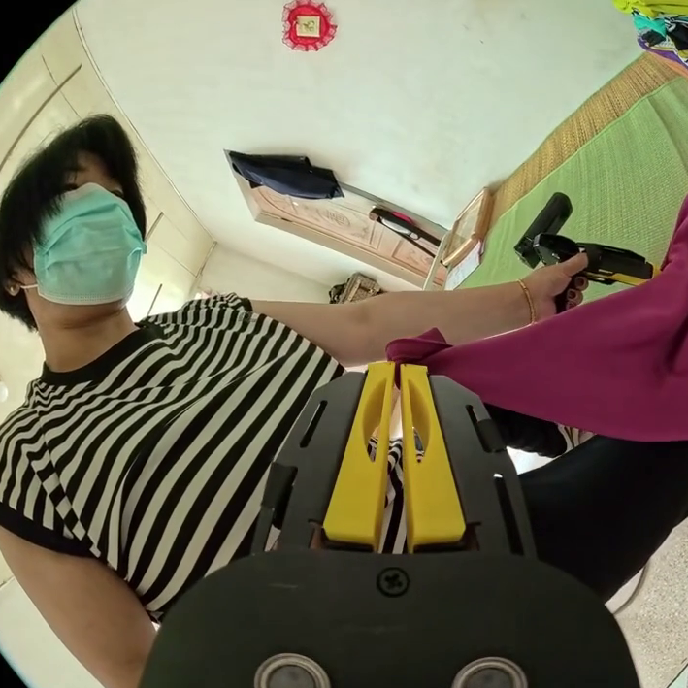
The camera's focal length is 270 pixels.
The distance between the lens and pixel (x=268, y=196) is 2.39 m.
The range from the camera to pixel (x=455, y=241) is 1.47 m.
Pixel (x=466, y=258) has a depth from the camera of 1.30 m.
Ranking pixel (x=245, y=270) and pixel (x=410, y=133) by depth, the farther comes out as pixel (x=245, y=270).
